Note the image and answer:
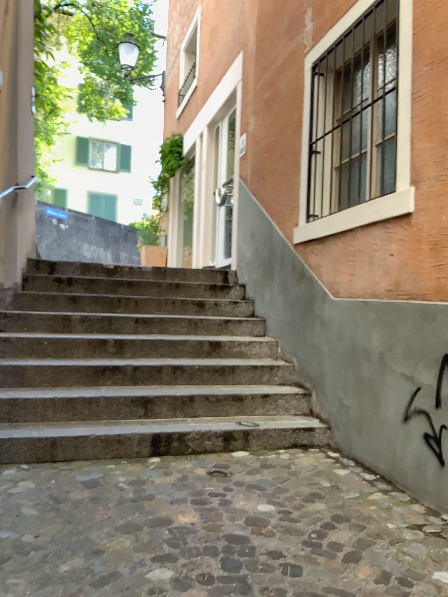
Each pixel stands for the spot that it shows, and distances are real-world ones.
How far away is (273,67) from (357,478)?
3658 millimetres

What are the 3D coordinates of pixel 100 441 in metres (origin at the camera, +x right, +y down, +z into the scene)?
(-0.73, 0.85, 2.94)

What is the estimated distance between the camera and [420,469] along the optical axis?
7.95 feet

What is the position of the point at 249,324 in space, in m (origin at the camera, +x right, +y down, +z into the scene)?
(0.22, 0.25, 4.53)

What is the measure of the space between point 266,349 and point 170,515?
7.01 feet

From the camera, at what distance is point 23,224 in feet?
14.0

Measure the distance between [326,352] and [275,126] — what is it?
221 cm

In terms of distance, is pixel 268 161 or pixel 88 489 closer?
pixel 88 489

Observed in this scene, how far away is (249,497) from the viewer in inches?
94.6

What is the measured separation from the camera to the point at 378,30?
3236 mm

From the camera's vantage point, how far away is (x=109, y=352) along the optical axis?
12.7 ft

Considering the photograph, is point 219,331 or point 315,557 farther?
point 219,331

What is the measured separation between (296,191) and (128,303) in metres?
1.79

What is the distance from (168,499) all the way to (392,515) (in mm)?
1022

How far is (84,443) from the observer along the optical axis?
9.52ft

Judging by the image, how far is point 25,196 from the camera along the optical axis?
427 cm

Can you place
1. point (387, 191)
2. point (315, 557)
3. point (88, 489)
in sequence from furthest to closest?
point (387, 191), point (88, 489), point (315, 557)

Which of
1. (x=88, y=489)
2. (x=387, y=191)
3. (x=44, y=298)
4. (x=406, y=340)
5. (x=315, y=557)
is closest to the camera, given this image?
(x=315, y=557)

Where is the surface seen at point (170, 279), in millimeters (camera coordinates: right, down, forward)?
(-543, -168, 4984)

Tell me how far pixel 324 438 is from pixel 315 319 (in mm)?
826

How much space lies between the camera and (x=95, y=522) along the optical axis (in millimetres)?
2088

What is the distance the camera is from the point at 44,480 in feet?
8.25

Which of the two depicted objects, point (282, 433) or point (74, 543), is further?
point (282, 433)
